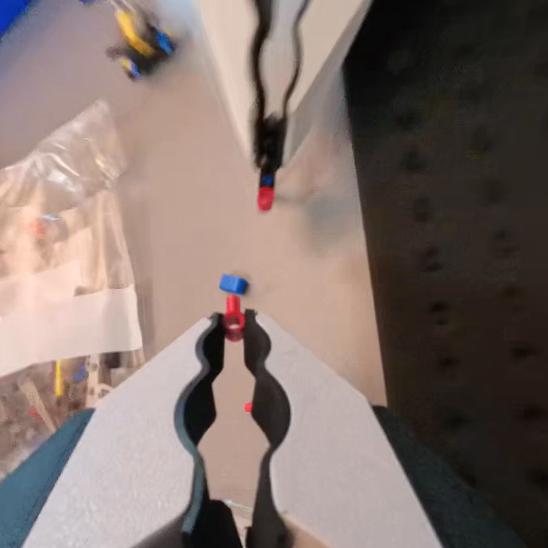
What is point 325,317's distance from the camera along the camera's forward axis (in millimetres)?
218

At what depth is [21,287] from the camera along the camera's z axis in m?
0.322

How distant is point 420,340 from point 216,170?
0.166 meters

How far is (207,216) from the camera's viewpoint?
274 millimetres

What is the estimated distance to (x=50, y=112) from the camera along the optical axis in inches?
15.43

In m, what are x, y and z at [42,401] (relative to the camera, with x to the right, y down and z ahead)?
(-0.149, 0.082, 0.258)

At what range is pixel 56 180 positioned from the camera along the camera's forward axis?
31.7cm

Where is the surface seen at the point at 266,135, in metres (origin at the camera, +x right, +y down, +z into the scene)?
(-0.005, -0.055, 0.205)

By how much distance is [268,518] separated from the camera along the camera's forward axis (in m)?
0.067

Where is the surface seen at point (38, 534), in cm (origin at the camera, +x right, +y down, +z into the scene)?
(-3.6, 4.0, 5.8)

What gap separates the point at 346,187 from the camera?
0.236m

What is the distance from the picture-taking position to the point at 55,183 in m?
0.317

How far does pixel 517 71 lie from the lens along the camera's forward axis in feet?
0.636
